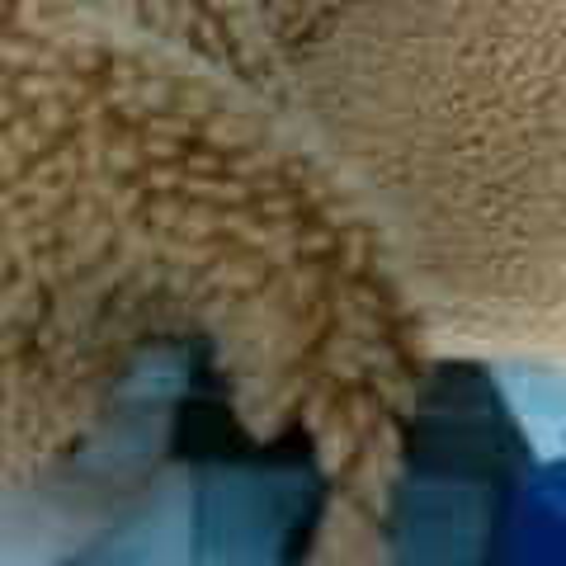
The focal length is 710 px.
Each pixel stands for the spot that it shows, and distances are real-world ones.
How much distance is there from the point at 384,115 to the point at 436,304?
0.140 feet

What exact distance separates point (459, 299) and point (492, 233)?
0.63 inches

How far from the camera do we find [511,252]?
0.14 meters

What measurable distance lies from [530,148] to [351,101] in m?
0.04

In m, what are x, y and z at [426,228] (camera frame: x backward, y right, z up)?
(-0.141, 0.024, 0.015)

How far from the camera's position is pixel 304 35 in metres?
0.12

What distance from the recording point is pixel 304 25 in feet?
0.39

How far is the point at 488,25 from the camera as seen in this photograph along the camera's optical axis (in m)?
0.12

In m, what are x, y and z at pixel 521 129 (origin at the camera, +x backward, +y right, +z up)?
(-0.131, 0.039, 0.032)

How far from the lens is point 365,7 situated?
0.12 meters

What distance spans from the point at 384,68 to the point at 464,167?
0.080 ft

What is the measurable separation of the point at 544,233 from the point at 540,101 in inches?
1.07

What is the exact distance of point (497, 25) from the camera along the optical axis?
4.76 inches

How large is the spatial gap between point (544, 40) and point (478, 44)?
11mm

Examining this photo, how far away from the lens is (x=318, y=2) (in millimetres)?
117

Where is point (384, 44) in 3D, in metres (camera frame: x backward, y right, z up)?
(-0.121, 0.013, 0.044)

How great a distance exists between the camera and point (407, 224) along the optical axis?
0.14m

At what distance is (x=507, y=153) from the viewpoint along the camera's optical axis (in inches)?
5.24
